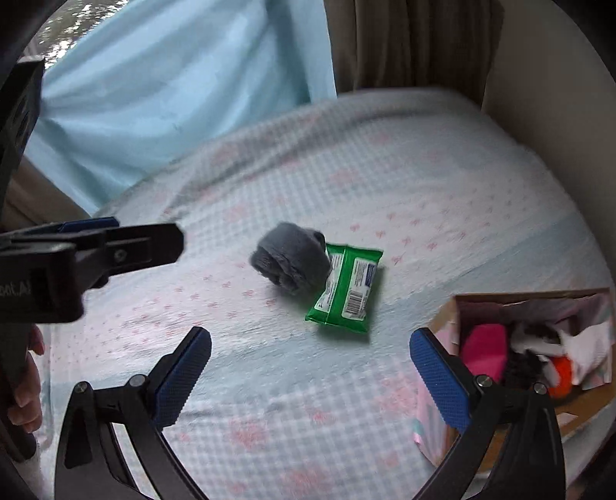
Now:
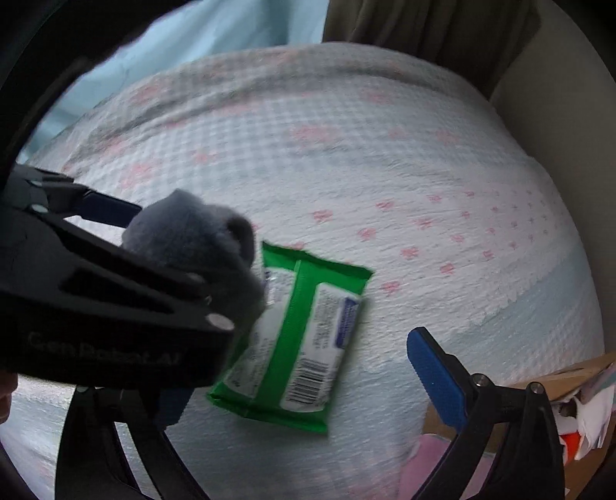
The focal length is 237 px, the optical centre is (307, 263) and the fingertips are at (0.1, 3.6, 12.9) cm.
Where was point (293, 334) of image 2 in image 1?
[345, 280]
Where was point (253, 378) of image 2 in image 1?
[328, 302]
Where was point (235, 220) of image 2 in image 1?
[315, 233]
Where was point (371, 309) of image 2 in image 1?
[385, 271]
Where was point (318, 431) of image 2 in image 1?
[363, 333]
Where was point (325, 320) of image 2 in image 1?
[360, 273]
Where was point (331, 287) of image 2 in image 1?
[361, 259]
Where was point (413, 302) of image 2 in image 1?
[410, 266]
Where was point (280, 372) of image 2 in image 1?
[340, 298]
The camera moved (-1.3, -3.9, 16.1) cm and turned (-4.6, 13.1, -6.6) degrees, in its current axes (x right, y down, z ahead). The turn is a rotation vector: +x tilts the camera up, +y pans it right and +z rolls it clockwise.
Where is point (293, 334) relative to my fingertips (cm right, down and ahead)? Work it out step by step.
In image 1: (345, 280)
Lens distortion: small
With the camera's turn undone = (345, 280) rotated by (4.6, -13.1, 6.6) degrees = (289, 262)
Parallax in y = 262 - 334 = -72 px
Pixels from centre = 262 - 263 = -1 px
Depth = (focal length * move down - pixels from centre * move ahead) / parallax = (237 * (-3.9) - (-1) * 16.1) / (-72) = (-924.3 - (-16.1)) / (-72) = -908.2 / (-72) = 12.6 cm
Right of the camera ~ -0.8 cm
Down from the camera ~ 4.0 cm
Offset = (right, down, depth) - fingertips = (-0.8, 4.0, 12.6) - (0.1, 3.6, 12.9) = (-0.9, 0.4, -0.3) cm
Would closing now pinch that exact spot? yes
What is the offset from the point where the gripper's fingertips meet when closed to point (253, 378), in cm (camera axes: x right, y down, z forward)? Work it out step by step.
In image 1: (328, 302)
Lens distortion: too large to triangulate
Depth by eye ~ 11.4 cm
Right of the camera ~ -2.9 cm
Down from the camera ~ 6.2 cm
Offset = (right, down, depth) - fingertips = (-2.9, 6.2, 11.4) - (0.1, 3.6, 12.9) = (-3.0, 2.6, -1.5) cm
Would closing now pinch that exact spot? no
